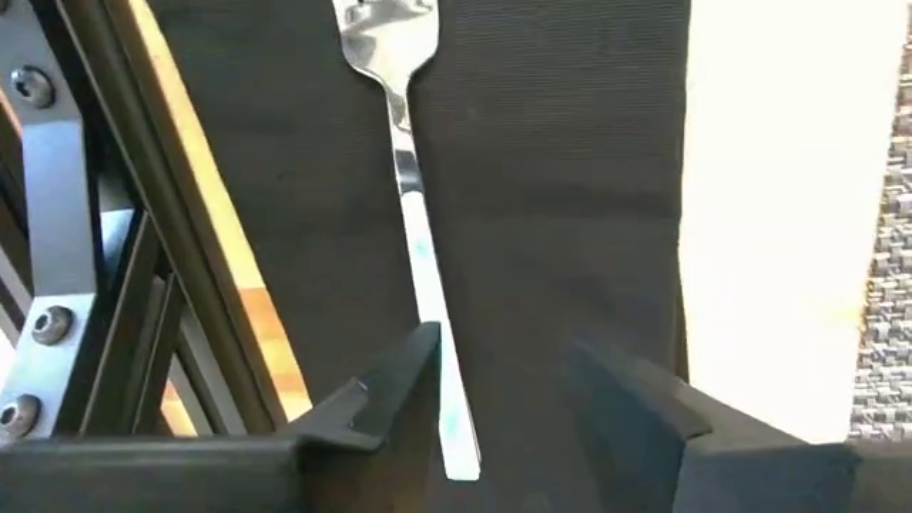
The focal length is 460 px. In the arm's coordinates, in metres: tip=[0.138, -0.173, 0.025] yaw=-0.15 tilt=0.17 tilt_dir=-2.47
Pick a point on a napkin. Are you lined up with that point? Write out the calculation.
Napkin: pixel (555, 185)
Where the gripper would land: (507, 265)
Offset right in the image ≈ 0.012 m
Offset up in the image ≈ 0.026 m
Image right, in the arm's axes = (cos(yaw), sin(yaw)) = (cos(-0.15), sin(-0.15)) = (0.989, -0.149)
Image up, in the arm's axes = (-sin(yaw), cos(yaw)) = (0.149, 0.989)
Move = offset right · image right + offset up · image up = 0.012 · (0.989, -0.149) + 0.026 · (0.149, 0.989) = (0.016, 0.024) m
Target = tip + move = (0.138, -0.173) + (0.016, 0.024) = (0.154, -0.149) m
Length of the move = √(0.016² + 0.024²) = 0.029 m
Lined up (within 0.02 m)? 0.029 ≥ 0.02, so no
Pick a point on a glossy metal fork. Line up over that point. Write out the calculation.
Glossy metal fork: pixel (415, 214)
Where the gripper would land: (507, 265)
Offset right in the image ≈ -0.029 m
Offset up in the image ≈ 0.016 m
Image right, in the arm's axes = (cos(yaw), sin(yaw)) = (cos(-0.15), sin(-0.15)) = (0.989, -0.149)
Image up, in the arm's axes = (-sin(yaw), cos(yaw)) = (0.149, 0.989)
Move = offset right · image right + offset up · image up = -0.029 · (0.989, -0.149) + 0.016 · (0.149, 0.989) = (-0.026, 0.020) m
Target = tip + move = (0.138, -0.173) + (-0.026, 0.020) = (0.112, -0.153) m
Length of the move = √((-0.026)² + 0.020²) = 0.033 m
Already lined up (within 0.02 m)? 0.033 ≥ 0.02, so no
